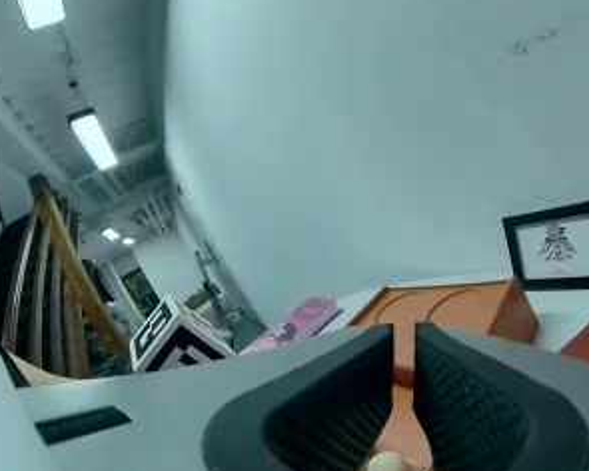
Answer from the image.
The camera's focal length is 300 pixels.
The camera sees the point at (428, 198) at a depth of 49.1 centimetres.
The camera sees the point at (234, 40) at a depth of 82.5 centimetres.
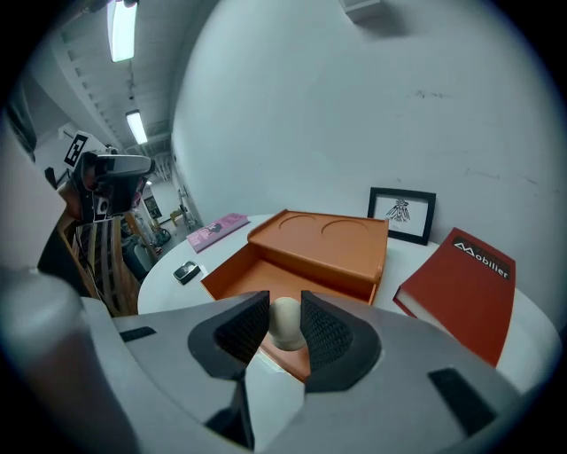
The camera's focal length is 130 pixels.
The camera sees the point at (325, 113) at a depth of 28.0 centimetres.
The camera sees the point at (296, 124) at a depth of 35.1 centimetres.
